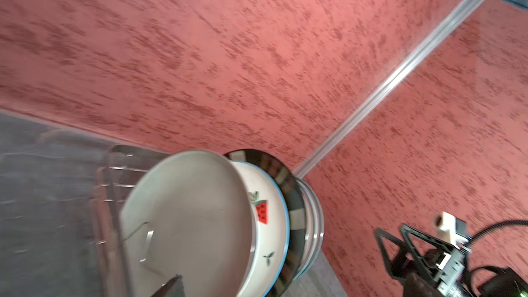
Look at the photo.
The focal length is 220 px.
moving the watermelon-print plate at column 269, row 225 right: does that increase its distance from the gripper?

no

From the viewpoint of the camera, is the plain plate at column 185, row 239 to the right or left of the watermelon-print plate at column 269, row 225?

left

